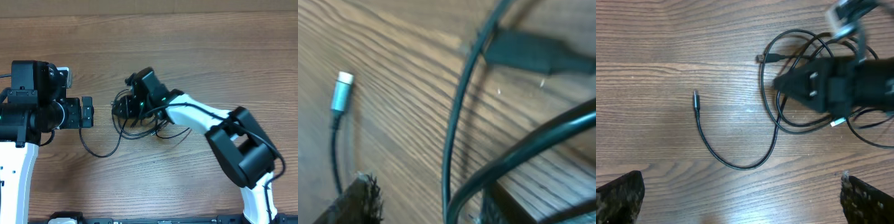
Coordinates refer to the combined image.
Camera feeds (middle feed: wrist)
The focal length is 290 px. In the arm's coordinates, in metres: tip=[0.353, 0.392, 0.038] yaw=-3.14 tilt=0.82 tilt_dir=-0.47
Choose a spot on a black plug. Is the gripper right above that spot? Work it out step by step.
Black plug: pixel (536, 56)
Going straight down, the gripper lands at: (501, 160)
Gap right in the image ≈ 0.013 m
Gap up in the image ≈ 0.044 m
Image right, in the arm's axes = (cos(yaw), sin(yaw)) = (cos(-3.14), sin(-3.14)) = (-1.000, -0.002)
Image up, in the arm's axes = (-sin(yaw), cos(yaw)) = (0.002, -1.000)
Move = gap right · image right + gap up · image up = 0.013 · (-1.000, -0.002) + 0.044 · (0.002, -1.000) = (-0.013, -0.044) m
New position = tip + move = (0.353, 0.392) + (-0.013, -0.044) = (0.340, 0.348) m
Distance to move = √((-0.013)² + (-0.044)²) = 0.046 m
Lined up (within 0.02 m)? 0.046 ≥ 0.02, so no
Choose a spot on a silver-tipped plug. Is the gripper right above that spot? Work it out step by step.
Silver-tipped plug: pixel (342, 92)
Going straight down, the gripper lands at: (501, 160)
Gap right in the image ≈ -0.133 m
Gap up in the image ≈ 0.018 m
Image right, in the arm's axes = (cos(yaw), sin(yaw)) = (cos(-3.14), sin(-3.14)) = (-1.000, -0.002)
Image up, in the arm's axes = (-sin(yaw), cos(yaw)) = (0.002, -1.000)
Move = gap right · image right + gap up · image up = -0.133 · (-1.000, -0.002) + 0.018 · (0.002, -1.000) = (0.133, -0.018) m
New position = tip + move = (0.353, 0.392) + (0.133, -0.018) = (0.486, 0.374) m
Distance to move = √(0.133² + (-0.018)²) = 0.134 m
Lined up (within 0.02 m)? 0.134 ≥ 0.02, so no
